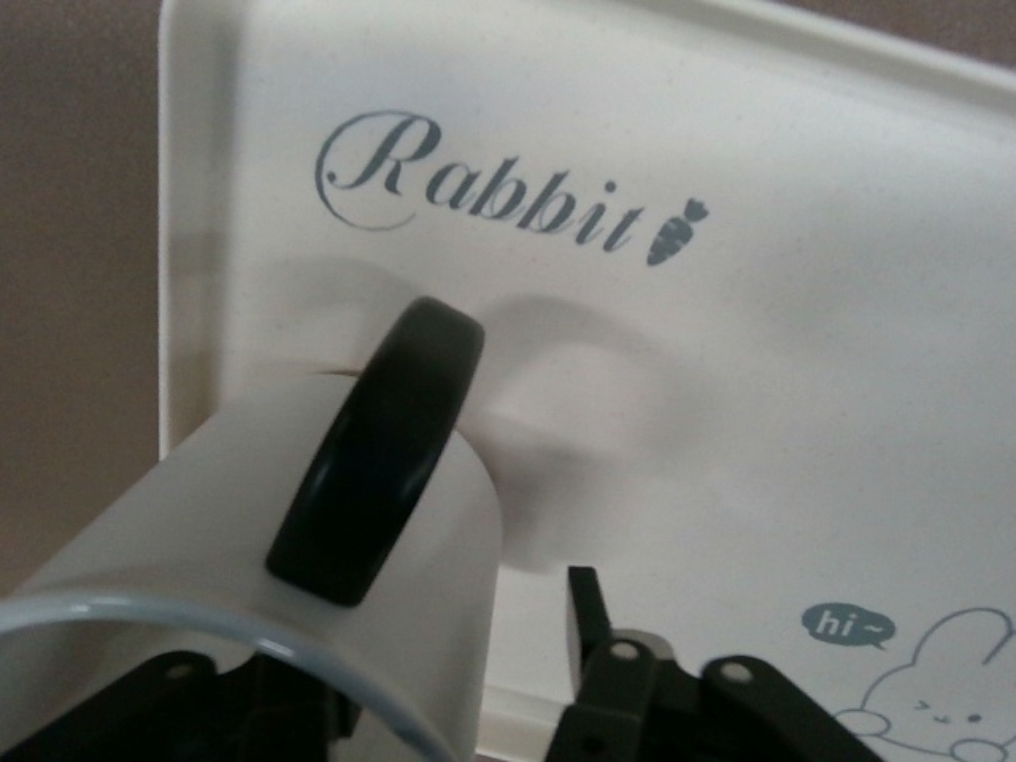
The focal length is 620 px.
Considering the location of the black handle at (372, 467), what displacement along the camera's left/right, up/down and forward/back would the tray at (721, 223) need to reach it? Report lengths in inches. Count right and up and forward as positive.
[-2.6, -1.8, -1.9]
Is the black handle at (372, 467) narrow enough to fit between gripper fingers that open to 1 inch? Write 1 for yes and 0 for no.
1
